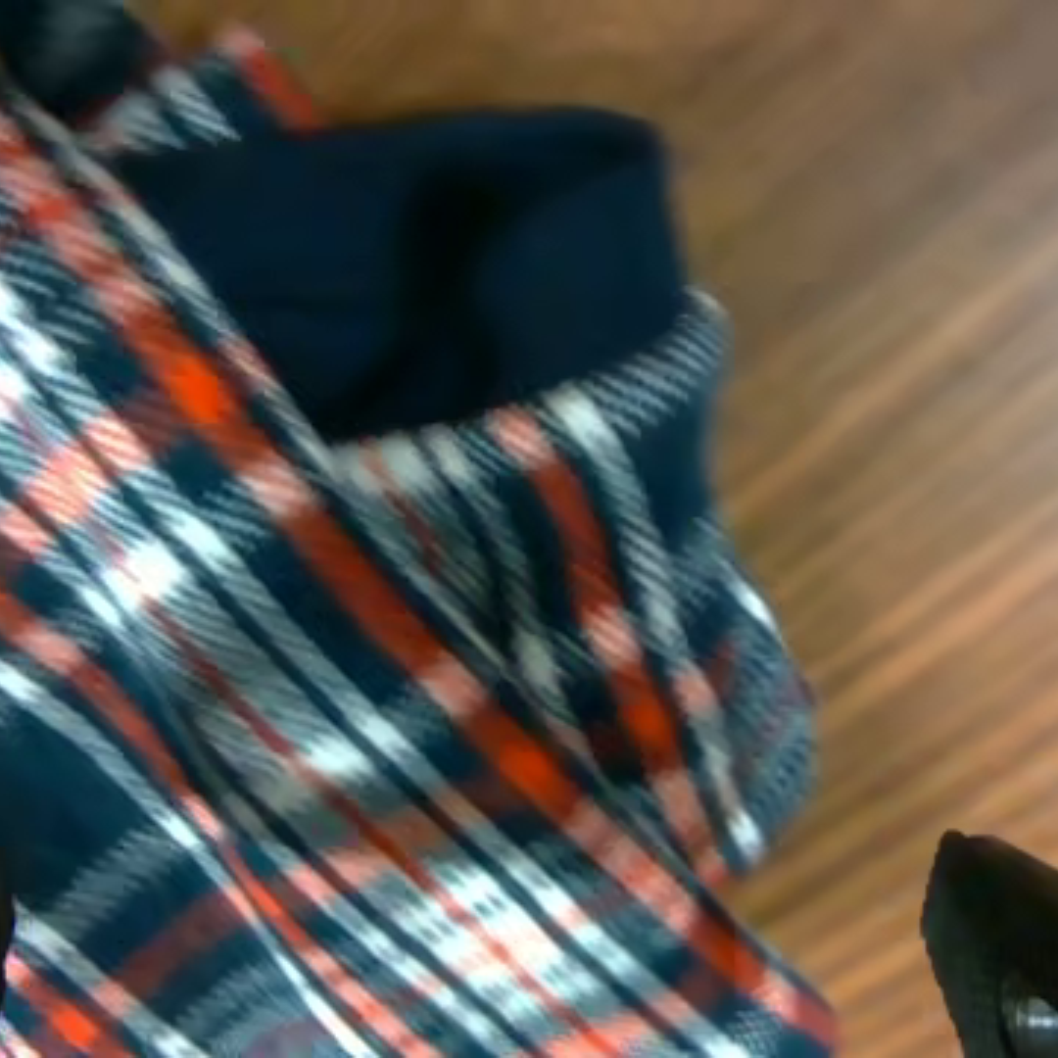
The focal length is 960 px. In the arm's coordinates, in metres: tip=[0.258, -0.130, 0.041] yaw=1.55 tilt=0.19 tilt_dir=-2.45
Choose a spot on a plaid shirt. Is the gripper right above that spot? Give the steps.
Plaid shirt: pixel (345, 703)
Where the gripper would land: (511, 767)
Gap right in the picture: about -0.020 m
Gap up in the picture: about 0.008 m
Picture right, in the arm's axes = (cos(yaw), sin(yaw)) = (cos(1.55), sin(1.55)) = (0.021, 1.000)
Picture up, in the arm's axes = (-sin(yaw), cos(yaw)) = (-1.000, 0.021)
Move = gap right * picture right + gap up * picture up = -0.020 * (0.021, 1.000) + 0.008 * (-1.000, 0.021) = (-0.008, -0.020) m
New position = tip + move = (0.258, -0.130) + (-0.008, -0.020) = (0.250, -0.150) m
Length of the move = sqrt((-0.008)^2 + (-0.020)^2) = 0.022 m
Lined up (within 0.02 m)? 0.022 >= 0.02, so no
